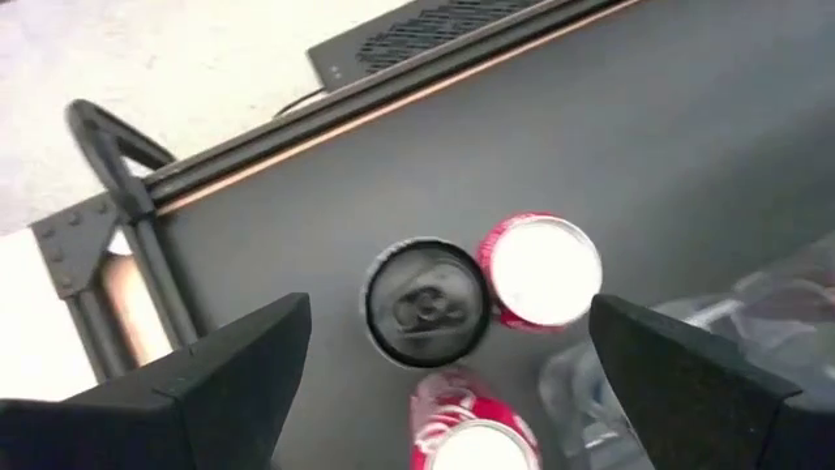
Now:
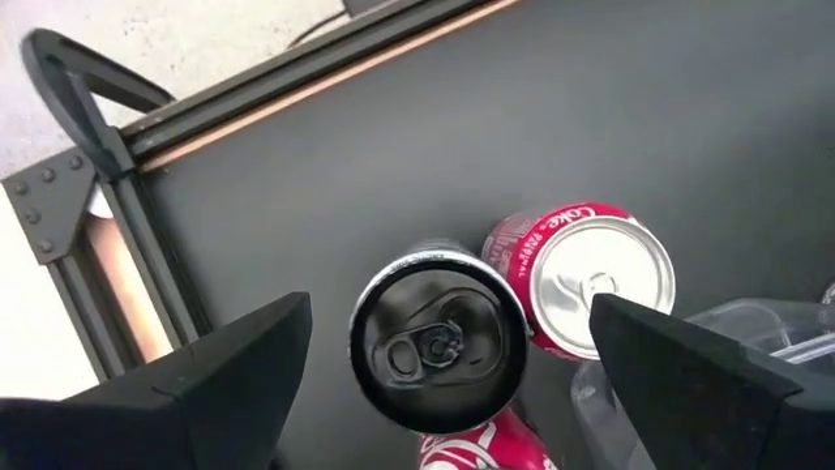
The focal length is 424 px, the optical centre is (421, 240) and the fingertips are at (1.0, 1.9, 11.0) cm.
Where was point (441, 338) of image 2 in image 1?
[429, 295]
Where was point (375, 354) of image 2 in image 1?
[382, 312]
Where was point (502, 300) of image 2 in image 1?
[472, 269]
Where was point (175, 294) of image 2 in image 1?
[185, 320]
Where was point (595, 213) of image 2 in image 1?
[535, 215]
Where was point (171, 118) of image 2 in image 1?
[187, 168]
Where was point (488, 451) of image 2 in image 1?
[469, 408]
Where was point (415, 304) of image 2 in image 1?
[411, 274]
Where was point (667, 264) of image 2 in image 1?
[592, 251]
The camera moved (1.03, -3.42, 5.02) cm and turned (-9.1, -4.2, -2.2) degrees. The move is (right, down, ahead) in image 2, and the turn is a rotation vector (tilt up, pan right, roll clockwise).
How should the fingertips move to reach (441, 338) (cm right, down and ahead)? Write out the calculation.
Match in image 1: (429, 295)
Lens distortion: small
With the camera's turn undone = (429, 295) rotated by (9.1, 4.2, 2.2) degrees = (459, 228)
Parallax in y = 228 - 338 = -110 px
Pixels from centre = 228 - 240 = -12 px
Depth = (focal length * move down - pixels from centre * move ahead) / parallax = (424 * (-3.42) - (-12) * 5.02) / (-110) = (-1450.08 - (-60.24)) / (-110) = -1389.84 / (-110) = 12.6 cm
Right of the camera = (x - centre x) * depth / focal length = (441 - 421) * 12.6 / 424 = 0.6 cm
Down from the camera = (y - centre y) * depth / focal length = (338 - 240) * 12.6 / 424 = 2.9 cm
Offset = (right, down, depth) - fingertips = (0.6, 2.9, 12.6) - (1.0, 1.9, 11.0) = (-0.4, 1.0, 1.6) cm
Between the fingers? maybe
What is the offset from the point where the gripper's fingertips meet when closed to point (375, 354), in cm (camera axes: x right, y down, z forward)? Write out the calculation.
Match in image 1: (382, 312)
Lens distortion: small
With the camera's turn undone = (382, 312) rotated by (9.1, 4.2, 2.2) degrees = (412, 243)
Parallax in y = 243 - 354 = -111 px
Pixels from centre = 243 - 240 = 3 px
Depth = (focal length * move down - pixels from centre * move ahead) / parallax = (424 * (-3.42) - 3 * 5.02) / (-111) = (-1450.08 - 15.06) / (-111) = -1465.14 / (-111) = 13.2 cm
Right of the camera = (x - centre x) * depth / focal length = (375 - 421) * 13.2 / 424 = -1.4 cm
Down from the camera = (y - centre y) * depth / focal length = (354 - 240) * 13.2 / 424 = 3.5 cm
Offset = (right, down, depth) - fingertips = (-1.4, 3.5, 13.2) - (1.0, 1.9, 11.0) = (-2.4, 1.6, 2.2) cm
Between the fingers? no
